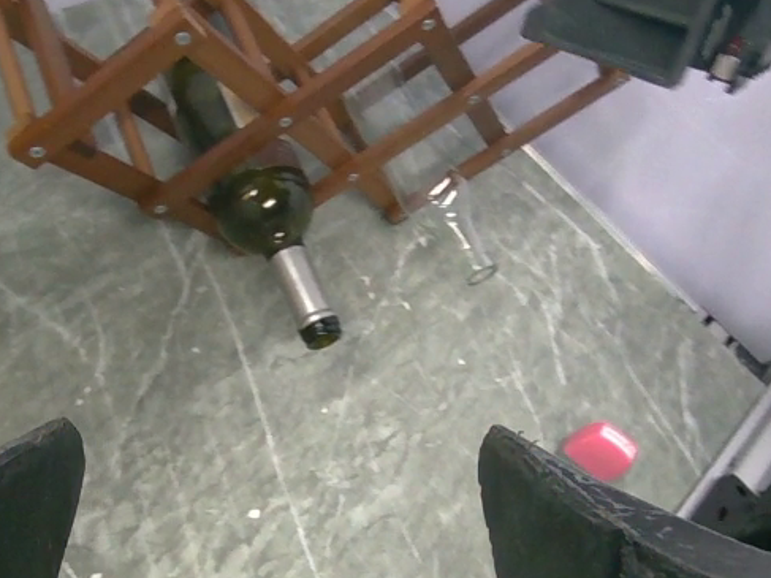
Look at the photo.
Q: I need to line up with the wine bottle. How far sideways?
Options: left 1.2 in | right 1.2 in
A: left 1.2 in
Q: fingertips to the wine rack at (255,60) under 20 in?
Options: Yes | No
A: Yes
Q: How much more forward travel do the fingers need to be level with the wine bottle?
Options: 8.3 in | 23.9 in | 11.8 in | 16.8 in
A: 11.8 in
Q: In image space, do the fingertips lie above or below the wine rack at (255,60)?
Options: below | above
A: below
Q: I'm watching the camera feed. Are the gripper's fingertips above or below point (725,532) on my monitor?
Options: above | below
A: above
